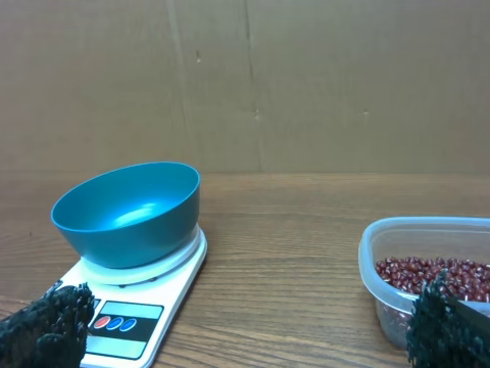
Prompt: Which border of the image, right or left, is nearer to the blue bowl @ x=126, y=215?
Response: Left.

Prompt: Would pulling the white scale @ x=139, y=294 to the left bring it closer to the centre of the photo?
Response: No.

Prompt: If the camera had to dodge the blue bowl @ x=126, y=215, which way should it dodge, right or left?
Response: Right.

